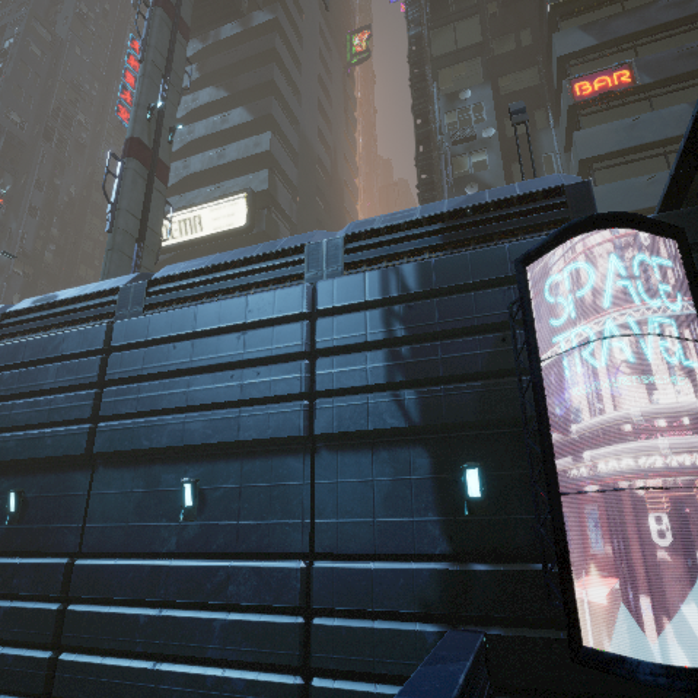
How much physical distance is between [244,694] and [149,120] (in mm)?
21698

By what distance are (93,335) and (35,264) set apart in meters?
38.5

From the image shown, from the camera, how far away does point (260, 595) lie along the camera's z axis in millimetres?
8783

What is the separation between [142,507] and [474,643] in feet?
25.6

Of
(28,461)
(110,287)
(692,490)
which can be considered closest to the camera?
(692,490)

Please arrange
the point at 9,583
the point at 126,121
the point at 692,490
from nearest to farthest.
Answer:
the point at 692,490, the point at 9,583, the point at 126,121

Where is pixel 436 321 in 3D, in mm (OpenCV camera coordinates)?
(1764, -541, 9393)

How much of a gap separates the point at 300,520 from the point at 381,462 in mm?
2007

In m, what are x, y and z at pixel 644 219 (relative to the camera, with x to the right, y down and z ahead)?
(4.80, -2.09, 7.58)

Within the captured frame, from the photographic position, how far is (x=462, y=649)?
617cm

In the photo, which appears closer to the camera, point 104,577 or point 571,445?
point 571,445

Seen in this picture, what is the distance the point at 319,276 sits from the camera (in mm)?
11350

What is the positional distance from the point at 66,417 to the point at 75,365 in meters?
1.46

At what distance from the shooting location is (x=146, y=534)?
10.4 metres

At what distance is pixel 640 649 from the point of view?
21.4 feet

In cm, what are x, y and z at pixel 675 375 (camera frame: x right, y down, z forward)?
(535, 44, 756)

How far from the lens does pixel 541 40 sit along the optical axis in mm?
26578

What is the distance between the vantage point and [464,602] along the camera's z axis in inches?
296

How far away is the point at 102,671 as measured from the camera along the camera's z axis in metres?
9.42

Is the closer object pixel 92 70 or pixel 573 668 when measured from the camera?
pixel 573 668

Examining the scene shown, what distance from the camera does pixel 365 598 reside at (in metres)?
8.09

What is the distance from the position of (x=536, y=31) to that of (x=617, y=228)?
85.0 feet

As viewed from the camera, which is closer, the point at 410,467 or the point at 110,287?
the point at 410,467
